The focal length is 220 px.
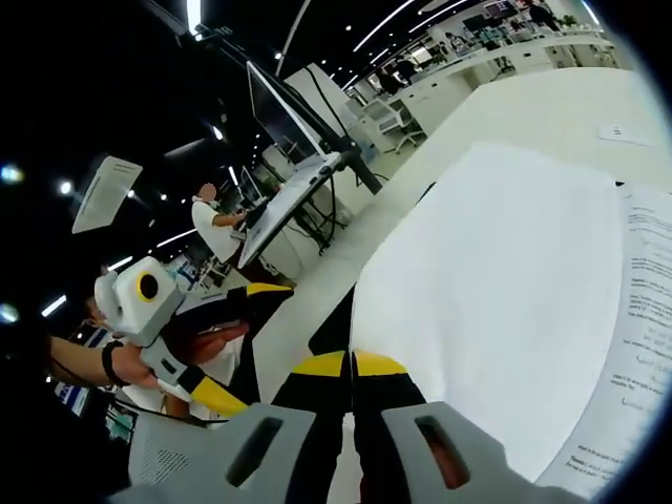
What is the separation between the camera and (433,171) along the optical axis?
0.365m

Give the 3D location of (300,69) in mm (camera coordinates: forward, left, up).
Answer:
(3337, 908, 3895)

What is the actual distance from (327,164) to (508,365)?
347 millimetres

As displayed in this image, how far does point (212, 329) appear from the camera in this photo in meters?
0.199

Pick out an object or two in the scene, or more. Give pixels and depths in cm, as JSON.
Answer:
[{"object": "sheet", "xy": [494, 264], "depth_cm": 15.5}]

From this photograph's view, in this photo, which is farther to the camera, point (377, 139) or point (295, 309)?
point (377, 139)

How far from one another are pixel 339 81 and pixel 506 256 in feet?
18.651

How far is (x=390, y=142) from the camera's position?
2.985 m

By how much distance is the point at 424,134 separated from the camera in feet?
8.597

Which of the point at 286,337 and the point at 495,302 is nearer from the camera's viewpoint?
the point at 495,302

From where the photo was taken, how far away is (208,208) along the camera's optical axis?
178.9cm

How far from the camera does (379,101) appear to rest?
2.426 metres

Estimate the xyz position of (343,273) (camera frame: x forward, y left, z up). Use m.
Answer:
(0.340, 0.001, -0.026)

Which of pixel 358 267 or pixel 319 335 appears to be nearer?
pixel 319 335

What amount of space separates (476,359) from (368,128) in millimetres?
3567

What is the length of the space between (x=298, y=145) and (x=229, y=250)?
191.2 centimetres

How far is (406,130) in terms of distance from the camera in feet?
8.890

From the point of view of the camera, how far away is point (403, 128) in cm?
270.0
